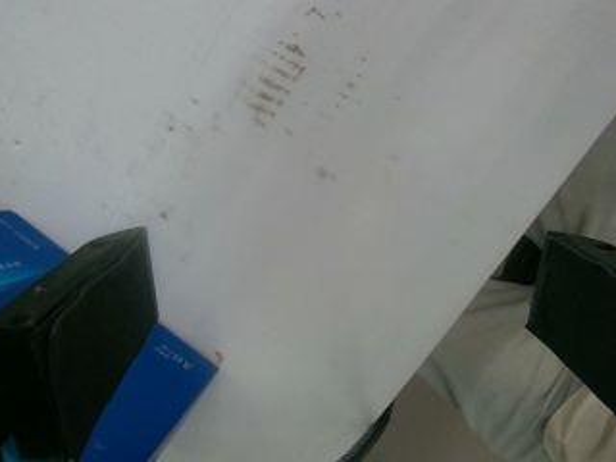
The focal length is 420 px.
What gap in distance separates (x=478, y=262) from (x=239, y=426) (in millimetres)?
256

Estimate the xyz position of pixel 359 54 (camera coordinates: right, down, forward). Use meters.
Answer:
(0.042, -0.144, 0.341)

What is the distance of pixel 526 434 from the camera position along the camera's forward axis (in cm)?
46.8

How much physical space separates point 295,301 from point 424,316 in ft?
0.36

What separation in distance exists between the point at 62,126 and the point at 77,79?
0.04 m

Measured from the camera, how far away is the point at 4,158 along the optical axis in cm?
37.6

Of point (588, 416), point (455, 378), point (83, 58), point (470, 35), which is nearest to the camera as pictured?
point (470, 35)

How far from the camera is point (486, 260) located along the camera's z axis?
0.35 m

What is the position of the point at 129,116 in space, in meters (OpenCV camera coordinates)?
(-0.157, -0.101, 0.362)

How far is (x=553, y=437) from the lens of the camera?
44.1cm

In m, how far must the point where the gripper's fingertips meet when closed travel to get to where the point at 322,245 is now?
0.24

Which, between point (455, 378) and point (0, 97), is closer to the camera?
point (0, 97)

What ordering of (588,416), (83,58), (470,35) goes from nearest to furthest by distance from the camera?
(470,35), (83,58), (588,416)

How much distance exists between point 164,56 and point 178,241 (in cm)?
16.0

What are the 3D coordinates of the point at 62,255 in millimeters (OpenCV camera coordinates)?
(-221, 22, 369)

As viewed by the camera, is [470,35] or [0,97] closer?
[470,35]

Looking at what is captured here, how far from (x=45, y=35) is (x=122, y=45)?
0.241 feet

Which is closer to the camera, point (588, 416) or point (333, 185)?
point (333, 185)

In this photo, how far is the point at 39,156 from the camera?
1.223ft

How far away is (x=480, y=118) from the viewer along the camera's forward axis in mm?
337

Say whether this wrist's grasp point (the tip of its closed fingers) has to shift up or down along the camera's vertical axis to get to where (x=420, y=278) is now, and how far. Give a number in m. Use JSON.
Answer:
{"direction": "down", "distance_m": 0.033}

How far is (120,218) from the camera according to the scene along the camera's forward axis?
0.37 meters

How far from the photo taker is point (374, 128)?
1.131ft

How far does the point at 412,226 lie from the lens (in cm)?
34.9

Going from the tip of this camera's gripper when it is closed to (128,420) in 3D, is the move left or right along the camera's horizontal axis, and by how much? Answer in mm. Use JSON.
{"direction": "left", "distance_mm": 124}

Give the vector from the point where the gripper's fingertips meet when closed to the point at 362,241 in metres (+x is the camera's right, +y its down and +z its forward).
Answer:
(0.038, 0.002, 0.241)

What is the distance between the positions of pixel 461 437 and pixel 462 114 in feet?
2.76
